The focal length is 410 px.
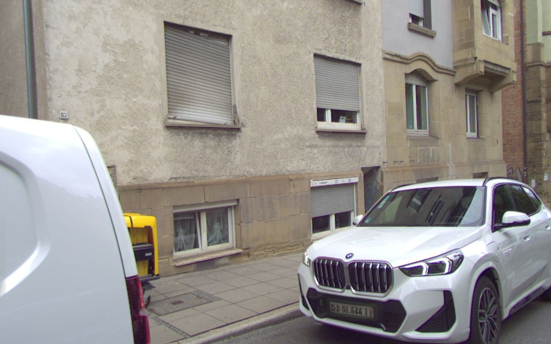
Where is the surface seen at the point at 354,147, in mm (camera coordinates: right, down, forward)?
(1931, -573, 10405)

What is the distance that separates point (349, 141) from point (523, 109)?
15.7 metres

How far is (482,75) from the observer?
15.9 m

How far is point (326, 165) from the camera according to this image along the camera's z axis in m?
9.63

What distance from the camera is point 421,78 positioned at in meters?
13.4

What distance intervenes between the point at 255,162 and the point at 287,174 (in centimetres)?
86

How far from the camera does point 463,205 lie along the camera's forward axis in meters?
6.56

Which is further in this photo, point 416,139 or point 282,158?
point 416,139

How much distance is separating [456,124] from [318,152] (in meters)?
7.25

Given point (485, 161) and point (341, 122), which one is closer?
point (341, 122)

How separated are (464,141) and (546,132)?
29.4ft

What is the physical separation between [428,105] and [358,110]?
4094 mm

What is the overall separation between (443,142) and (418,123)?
4.09ft

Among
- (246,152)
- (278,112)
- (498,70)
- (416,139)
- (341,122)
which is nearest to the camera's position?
(246,152)

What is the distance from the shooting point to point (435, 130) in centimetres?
1386

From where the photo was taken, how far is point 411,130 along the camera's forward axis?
1297 cm

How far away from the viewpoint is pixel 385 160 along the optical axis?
1145 cm

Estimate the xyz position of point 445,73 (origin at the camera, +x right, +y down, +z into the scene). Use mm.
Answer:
(5511, -3076, 14096)

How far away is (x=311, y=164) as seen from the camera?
9323mm

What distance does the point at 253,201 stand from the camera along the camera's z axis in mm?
7986

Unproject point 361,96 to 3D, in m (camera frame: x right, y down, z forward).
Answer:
(2.19, -1.85, 10.84)

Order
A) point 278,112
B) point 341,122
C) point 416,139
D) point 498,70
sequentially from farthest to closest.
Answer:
point 498,70 > point 416,139 > point 341,122 > point 278,112

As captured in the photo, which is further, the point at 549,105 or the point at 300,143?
the point at 549,105
